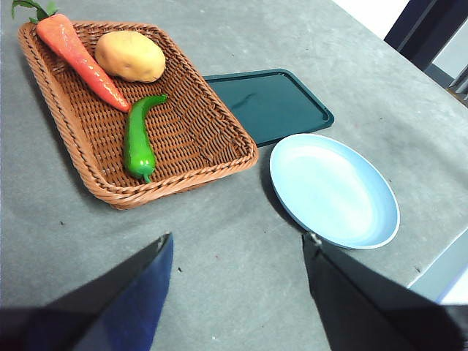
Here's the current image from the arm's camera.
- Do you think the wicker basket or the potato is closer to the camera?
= wicker basket
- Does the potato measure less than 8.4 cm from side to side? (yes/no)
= yes
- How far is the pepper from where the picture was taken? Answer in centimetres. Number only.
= 36.9
